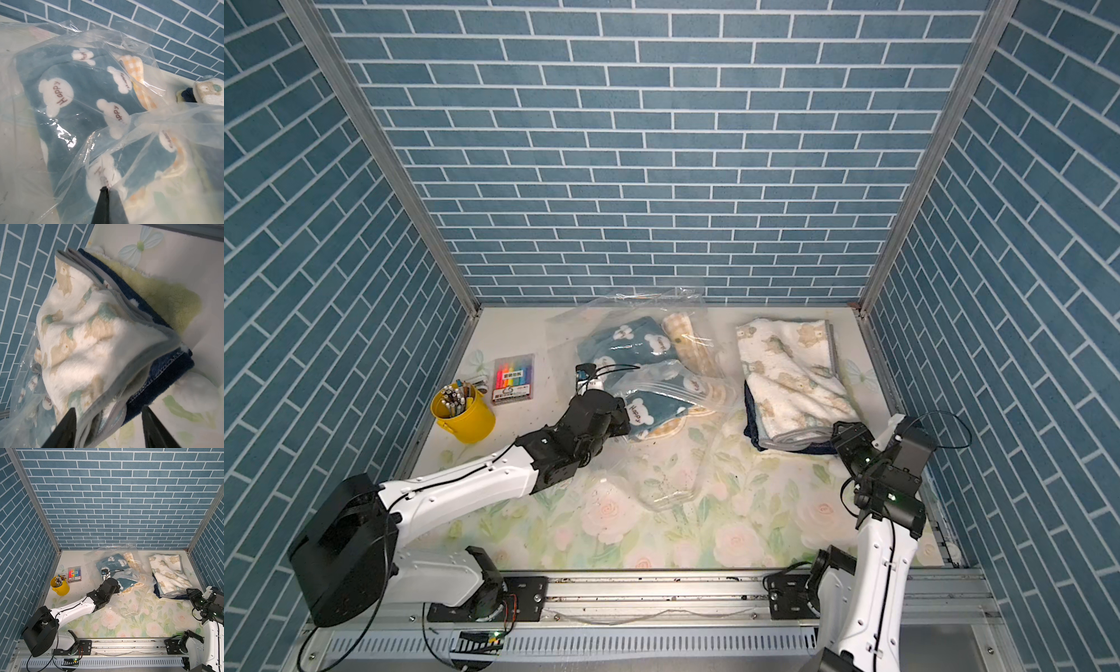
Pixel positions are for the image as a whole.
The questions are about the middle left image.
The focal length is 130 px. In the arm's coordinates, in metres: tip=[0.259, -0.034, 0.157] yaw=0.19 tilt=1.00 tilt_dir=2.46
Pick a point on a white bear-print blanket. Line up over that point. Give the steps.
White bear-print blanket: pixel (89, 340)
Spot straight below the gripper: (158, 395)
Offset right in the picture ≈ -0.058 m
Offset up in the picture ≈ 0.064 m
Picture right, in the arm's axes = (cos(yaw), sin(yaw)) = (cos(0.19), sin(0.19)) = (0.982, 0.189)
Picture up, in the arm's axes = (-sin(yaw), cos(yaw)) = (-0.189, 0.982)
Move = offset right × picture right + offset up × picture up = -0.058 × (0.982, 0.189) + 0.064 × (-0.189, 0.982) = (-0.069, 0.052) m
Target = tip + move = (0.259, -0.034) + (-0.069, 0.052) = (0.190, 0.018) m
Length of the move = √((-0.069)² + 0.052²) = 0.086 m
Already lined up (within 0.02 m)? 0.086 ≥ 0.02, so no
